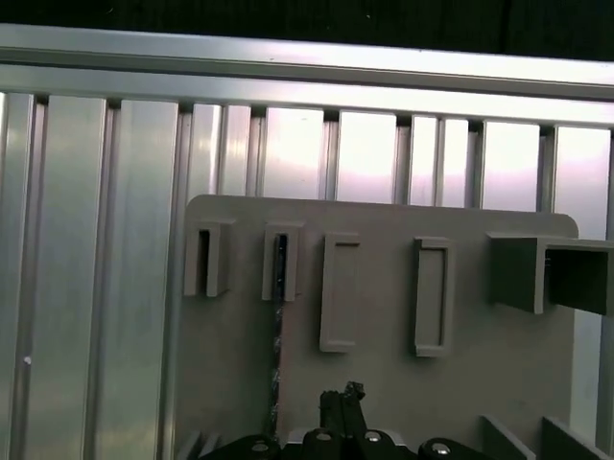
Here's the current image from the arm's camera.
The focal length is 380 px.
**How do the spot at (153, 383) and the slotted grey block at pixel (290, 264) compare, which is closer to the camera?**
the slotted grey block at pixel (290, 264)

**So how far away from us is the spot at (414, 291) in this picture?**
19.3 centimeters

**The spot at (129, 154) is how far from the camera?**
20.1 centimeters

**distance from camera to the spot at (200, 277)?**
17.7 centimeters

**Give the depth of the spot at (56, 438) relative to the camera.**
20.2 centimeters

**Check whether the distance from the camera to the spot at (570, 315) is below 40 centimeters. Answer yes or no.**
yes

